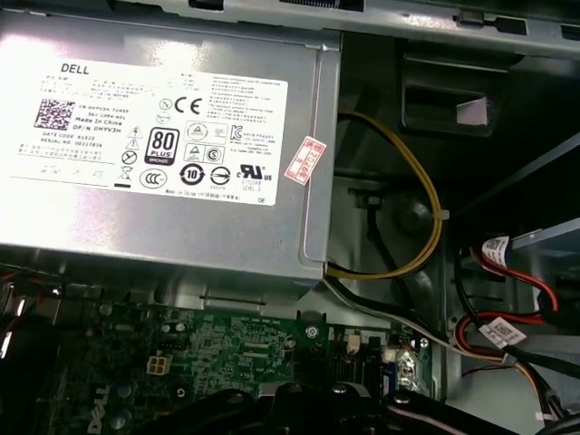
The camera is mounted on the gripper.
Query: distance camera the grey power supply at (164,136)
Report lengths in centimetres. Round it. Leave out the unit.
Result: 11
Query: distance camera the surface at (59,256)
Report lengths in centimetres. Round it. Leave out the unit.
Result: 11
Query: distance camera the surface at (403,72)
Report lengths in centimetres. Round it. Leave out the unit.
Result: 12
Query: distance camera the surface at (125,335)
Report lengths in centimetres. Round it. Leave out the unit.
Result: 23
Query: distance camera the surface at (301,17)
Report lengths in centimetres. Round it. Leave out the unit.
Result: 11
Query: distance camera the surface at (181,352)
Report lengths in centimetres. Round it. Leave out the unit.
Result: 22
